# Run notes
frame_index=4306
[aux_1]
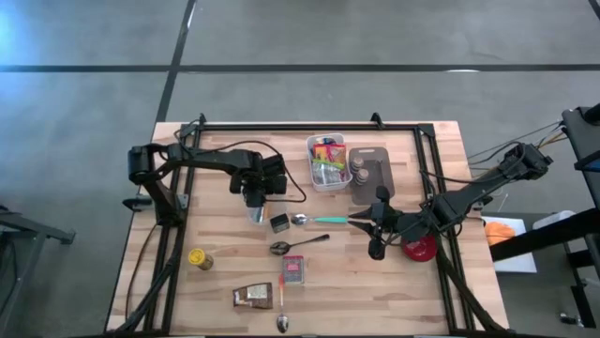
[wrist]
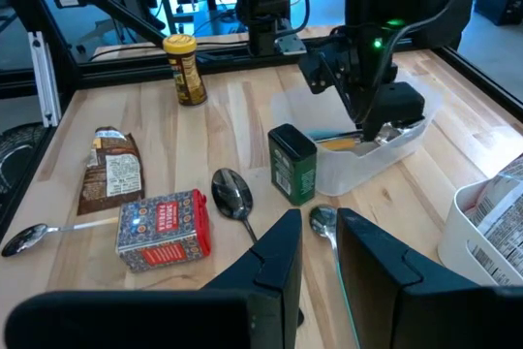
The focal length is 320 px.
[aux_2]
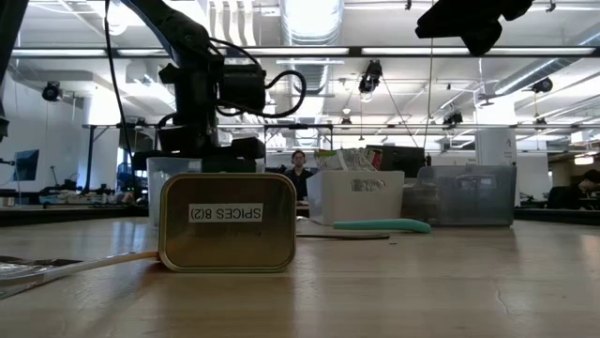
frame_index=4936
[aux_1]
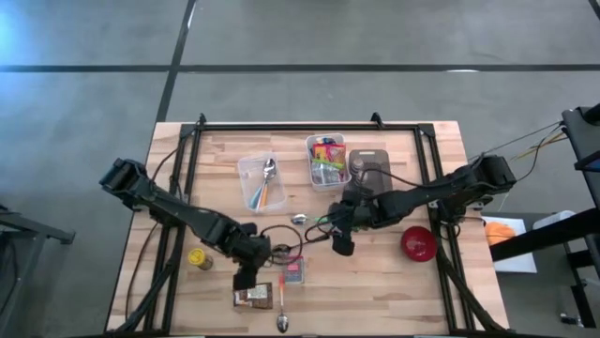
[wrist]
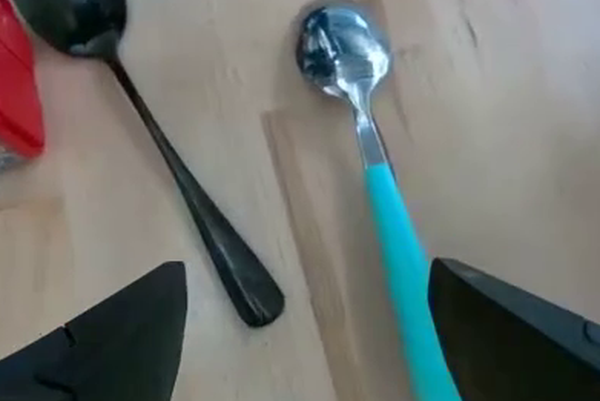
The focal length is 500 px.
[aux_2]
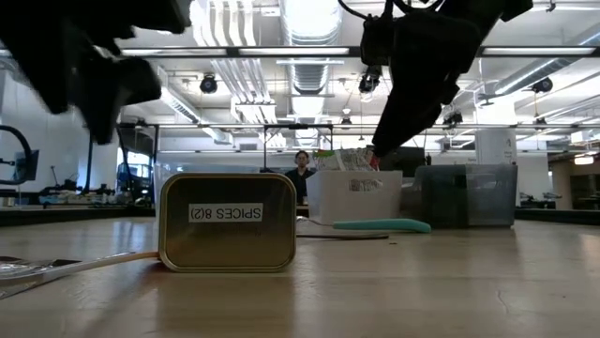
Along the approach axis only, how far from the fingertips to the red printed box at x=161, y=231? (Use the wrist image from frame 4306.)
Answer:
About 17 cm
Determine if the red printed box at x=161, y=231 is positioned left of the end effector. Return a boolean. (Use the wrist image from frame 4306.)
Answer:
True
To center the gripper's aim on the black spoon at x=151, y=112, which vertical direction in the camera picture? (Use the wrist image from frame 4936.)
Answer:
Up
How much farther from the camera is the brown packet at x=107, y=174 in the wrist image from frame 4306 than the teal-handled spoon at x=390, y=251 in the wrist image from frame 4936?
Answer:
21 cm
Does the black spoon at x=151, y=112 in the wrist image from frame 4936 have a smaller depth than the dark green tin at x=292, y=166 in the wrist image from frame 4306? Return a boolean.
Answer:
True
